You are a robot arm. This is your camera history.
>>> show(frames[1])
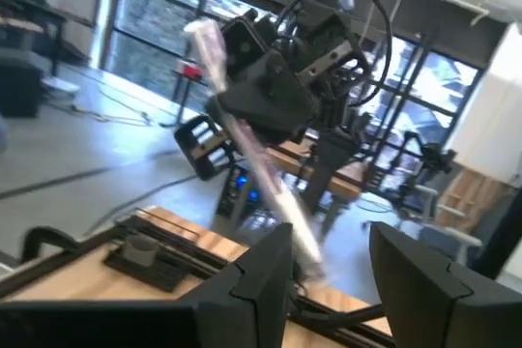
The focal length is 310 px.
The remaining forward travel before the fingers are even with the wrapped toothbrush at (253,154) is 10.7 centimeters.
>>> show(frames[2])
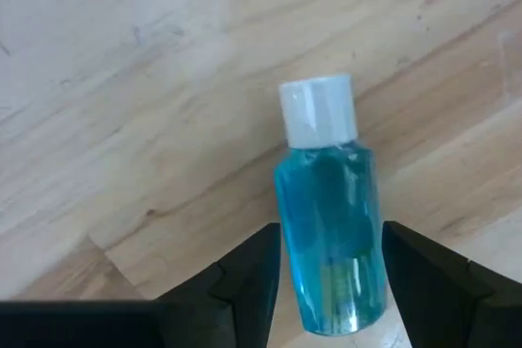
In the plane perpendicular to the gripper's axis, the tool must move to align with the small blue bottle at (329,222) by 0.3 centimeters left and 0.7 centimeters up.
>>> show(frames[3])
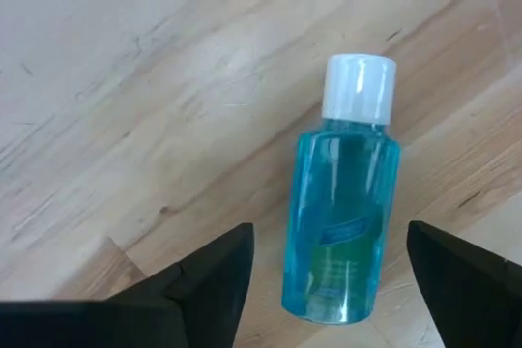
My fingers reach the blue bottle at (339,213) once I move 0.0 centimeters right, 1.1 centimeters up and 0.7 centimeters back.
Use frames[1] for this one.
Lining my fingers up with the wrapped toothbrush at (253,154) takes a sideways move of 4.6 centimeters left.
